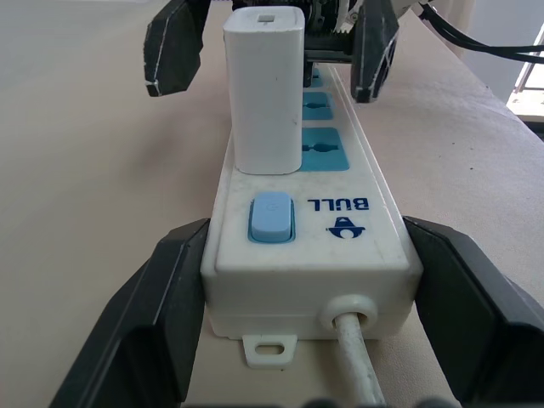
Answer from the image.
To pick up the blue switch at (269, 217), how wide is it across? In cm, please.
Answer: 1.2 cm
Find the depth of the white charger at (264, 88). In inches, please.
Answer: 3.8 in
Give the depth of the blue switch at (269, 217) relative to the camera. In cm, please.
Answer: 9.5 cm
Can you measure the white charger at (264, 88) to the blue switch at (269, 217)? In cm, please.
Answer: 3.7 cm
